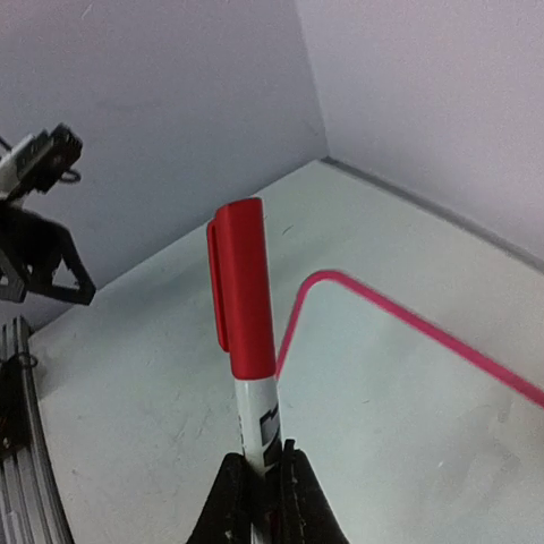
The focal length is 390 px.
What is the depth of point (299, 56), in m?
0.702
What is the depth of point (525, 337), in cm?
40.2
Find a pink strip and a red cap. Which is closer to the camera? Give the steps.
Pink strip: at (534, 393), depth ≈ 13.6 cm
Red cap: at (237, 240), depth ≈ 8.6 cm
Depths: 8.6 < 13.6
Answer: red cap
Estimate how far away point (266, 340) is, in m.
0.088
